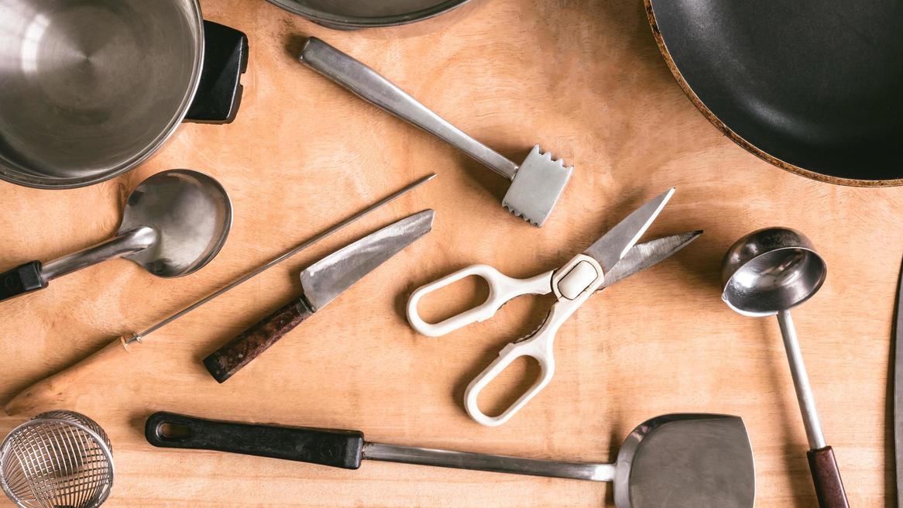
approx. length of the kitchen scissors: 20 centimetres
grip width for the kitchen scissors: 9 centimetres
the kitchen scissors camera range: 65 centimetres
